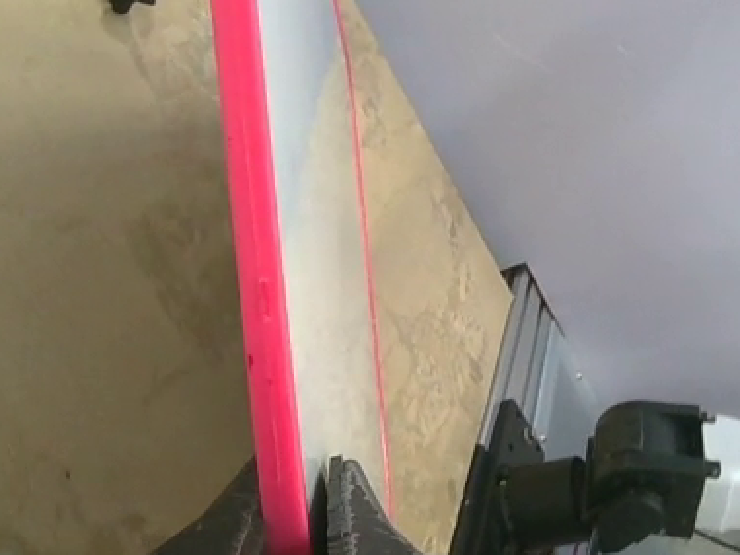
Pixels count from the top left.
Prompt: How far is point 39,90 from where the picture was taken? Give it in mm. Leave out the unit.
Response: 331

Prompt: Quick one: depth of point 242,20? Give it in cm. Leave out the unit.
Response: 11.1

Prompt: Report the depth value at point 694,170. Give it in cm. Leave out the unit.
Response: 69.2

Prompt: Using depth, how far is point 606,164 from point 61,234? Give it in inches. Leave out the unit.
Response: 21.0

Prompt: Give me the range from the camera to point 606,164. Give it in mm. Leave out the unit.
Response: 713

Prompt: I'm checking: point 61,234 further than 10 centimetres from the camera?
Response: Yes.

